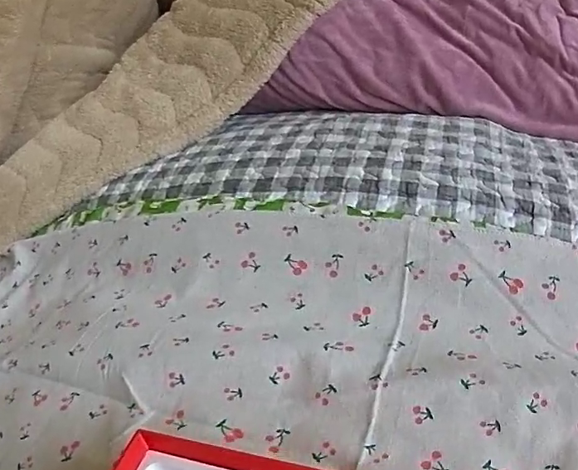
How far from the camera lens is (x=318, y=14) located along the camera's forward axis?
56.5cm

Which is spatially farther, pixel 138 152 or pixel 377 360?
pixel 138 152

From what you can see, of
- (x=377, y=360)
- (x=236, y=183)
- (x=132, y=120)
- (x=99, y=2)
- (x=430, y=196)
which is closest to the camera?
(x=377, y=360)

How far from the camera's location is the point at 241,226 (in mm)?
404

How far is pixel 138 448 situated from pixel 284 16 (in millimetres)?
511

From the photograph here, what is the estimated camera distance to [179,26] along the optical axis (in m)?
0.628

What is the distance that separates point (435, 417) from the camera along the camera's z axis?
0.262 metres

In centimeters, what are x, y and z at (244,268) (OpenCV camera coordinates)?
(-3.4, 2.6, 39.0)

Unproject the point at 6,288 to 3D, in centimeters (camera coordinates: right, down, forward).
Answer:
(-29.8, 4.1, 48.5)

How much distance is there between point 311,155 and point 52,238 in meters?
0.270

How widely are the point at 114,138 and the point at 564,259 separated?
476 millimetres

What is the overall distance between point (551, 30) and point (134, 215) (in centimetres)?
50.2

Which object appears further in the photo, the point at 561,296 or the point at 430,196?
the point at 430,196

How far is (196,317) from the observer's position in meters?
0.357

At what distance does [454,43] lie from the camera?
546 mm

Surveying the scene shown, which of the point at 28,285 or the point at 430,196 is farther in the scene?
the point at 28,285

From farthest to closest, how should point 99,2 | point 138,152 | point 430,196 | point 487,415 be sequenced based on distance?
point 99,2 → point 138,152 → point 430,196 → point 487,415

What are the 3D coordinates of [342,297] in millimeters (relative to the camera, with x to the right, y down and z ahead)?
(37, 43, 360)

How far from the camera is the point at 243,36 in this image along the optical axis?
0.587 m

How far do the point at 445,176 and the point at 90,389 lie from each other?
31.9 cm

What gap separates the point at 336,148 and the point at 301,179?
5.7 centimetres

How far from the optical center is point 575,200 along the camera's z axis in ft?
1.235

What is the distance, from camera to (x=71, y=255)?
0.465 metres
